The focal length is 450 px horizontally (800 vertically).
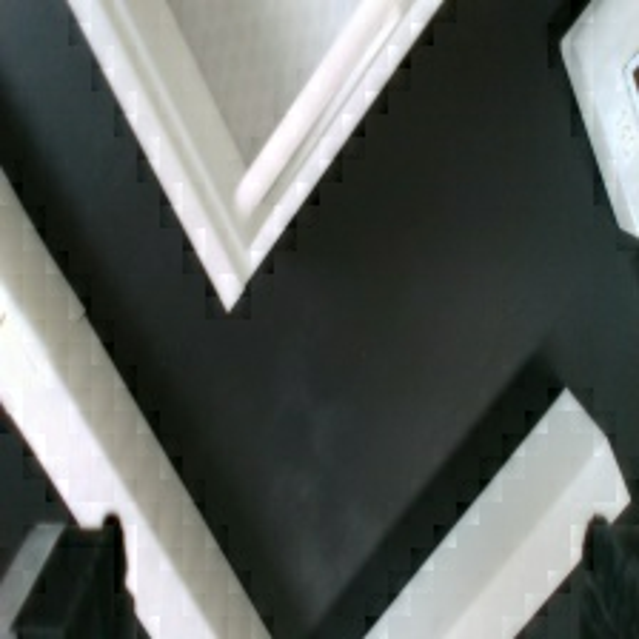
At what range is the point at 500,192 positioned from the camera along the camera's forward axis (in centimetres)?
19.0

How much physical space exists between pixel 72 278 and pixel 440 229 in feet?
0.505

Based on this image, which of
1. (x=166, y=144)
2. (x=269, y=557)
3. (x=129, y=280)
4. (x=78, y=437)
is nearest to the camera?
(x=166, y=144)

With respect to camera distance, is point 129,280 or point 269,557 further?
point 269,557

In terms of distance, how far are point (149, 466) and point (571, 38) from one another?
7.66 inches

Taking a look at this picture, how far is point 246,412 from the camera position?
0.200m

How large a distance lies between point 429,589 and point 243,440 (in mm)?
93

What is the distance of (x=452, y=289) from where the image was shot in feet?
0.640

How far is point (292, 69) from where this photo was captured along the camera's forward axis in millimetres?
177

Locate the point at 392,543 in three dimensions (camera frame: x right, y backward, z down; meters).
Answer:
(0.032, -0.213, 0.061)

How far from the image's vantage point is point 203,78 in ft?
0.574

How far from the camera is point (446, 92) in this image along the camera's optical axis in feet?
0.598

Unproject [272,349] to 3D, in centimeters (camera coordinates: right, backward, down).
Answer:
(-2.2, -19.6, 0.9)

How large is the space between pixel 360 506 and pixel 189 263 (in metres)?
0.098

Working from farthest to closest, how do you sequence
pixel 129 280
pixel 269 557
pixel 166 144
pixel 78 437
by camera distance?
pixel 269 557 > pixel 129 280 > pixel 78 437 > pixel 166 144

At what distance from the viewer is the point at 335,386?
0.200 metres

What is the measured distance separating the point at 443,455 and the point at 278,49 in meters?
0.123

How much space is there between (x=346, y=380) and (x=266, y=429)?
3.8cm

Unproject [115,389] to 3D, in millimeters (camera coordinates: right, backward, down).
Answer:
(-87, -188, 18)

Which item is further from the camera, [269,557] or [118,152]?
[269,557]

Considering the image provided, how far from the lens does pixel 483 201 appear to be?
190 millimetres

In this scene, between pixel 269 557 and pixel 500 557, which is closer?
pixel 500 557

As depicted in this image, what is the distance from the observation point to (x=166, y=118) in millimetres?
125
